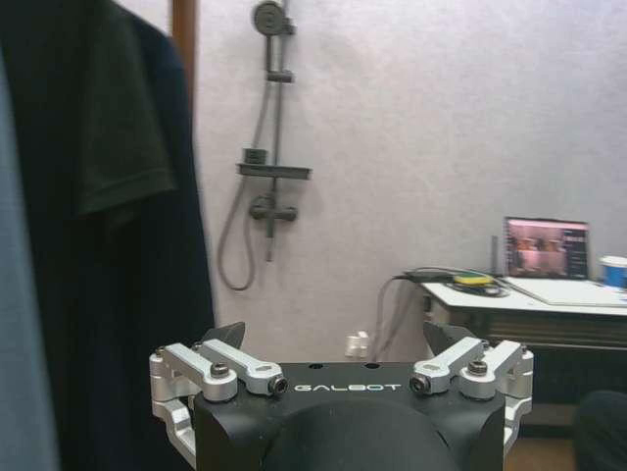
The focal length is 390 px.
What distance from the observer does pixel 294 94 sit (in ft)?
5.085

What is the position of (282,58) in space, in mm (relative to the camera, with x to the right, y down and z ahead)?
(-125, -700, 1483)

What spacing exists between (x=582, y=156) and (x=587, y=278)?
0.526 m

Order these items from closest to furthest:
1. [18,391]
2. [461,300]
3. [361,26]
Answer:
1. [18,391]
2. [461,300]
3. [361,26]

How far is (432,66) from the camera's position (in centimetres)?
155.4

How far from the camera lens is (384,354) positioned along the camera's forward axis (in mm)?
1677

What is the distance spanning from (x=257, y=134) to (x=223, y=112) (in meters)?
0.160

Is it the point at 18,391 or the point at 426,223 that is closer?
the point at 18,391

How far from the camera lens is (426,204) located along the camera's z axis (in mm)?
1624

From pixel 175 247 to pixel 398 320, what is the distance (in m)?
1.392

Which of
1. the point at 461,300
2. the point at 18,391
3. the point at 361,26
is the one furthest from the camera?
the point at 361,26

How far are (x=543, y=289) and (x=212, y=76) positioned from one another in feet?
4.795

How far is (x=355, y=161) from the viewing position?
1.591 m

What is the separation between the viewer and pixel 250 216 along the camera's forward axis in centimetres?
158.8

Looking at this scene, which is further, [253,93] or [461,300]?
[253,93]

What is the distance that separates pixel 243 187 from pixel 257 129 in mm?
242

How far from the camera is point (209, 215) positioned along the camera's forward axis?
1589 mm

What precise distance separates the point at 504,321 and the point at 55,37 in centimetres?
127.8

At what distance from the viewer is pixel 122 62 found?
1.095ft

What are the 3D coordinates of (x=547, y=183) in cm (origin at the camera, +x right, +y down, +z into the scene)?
(98.1, -24.4, 162.9)

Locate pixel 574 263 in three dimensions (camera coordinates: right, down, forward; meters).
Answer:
(0.991, 0.087, 1.470)

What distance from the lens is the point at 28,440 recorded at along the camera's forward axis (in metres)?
0.283

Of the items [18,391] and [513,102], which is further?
[513,102]
